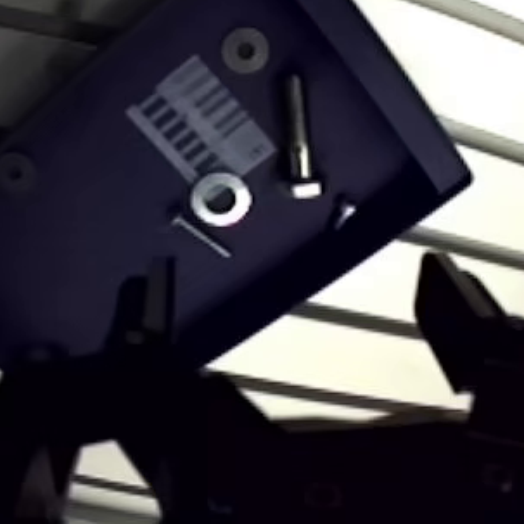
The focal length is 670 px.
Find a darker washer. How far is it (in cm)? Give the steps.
Pixel: (244, 49)
Edges: (222, 51), (268, 51)
Size in pixels = 268 − 222 = 46 px
Physical size ≈ 1.7 cm
Depth = focal length × physical size ÷ size in pixels = 670 × 1.7 ÷ 46 = 24.8 cm
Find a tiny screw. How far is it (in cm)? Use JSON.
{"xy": [345, 215], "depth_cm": 26.7}
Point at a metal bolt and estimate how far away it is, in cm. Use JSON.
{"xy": [296, 134], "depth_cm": 24.6}
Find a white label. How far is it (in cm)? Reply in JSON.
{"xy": [203, 130], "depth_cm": 25.6}
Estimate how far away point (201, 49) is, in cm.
24.2
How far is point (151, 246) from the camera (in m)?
0.281
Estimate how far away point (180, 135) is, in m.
0.258
